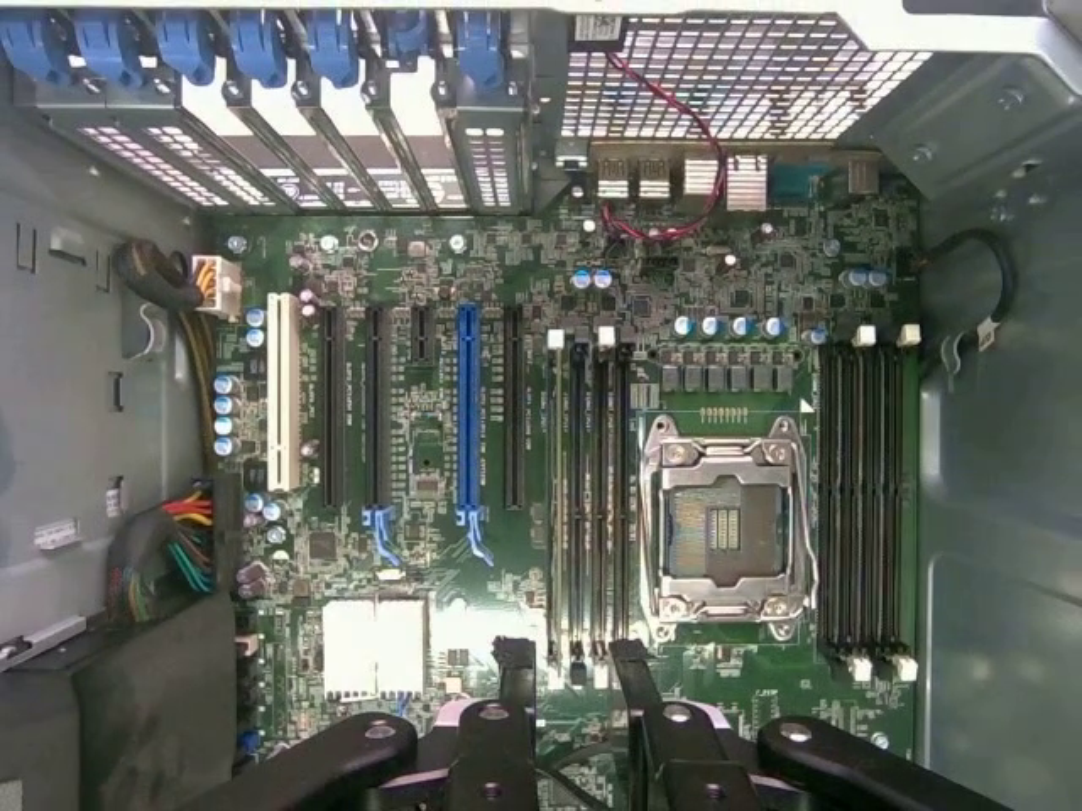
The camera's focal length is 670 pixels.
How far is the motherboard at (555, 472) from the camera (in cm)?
30.9
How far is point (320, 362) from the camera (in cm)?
30.3
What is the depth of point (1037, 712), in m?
0.24
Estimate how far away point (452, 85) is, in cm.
19.3
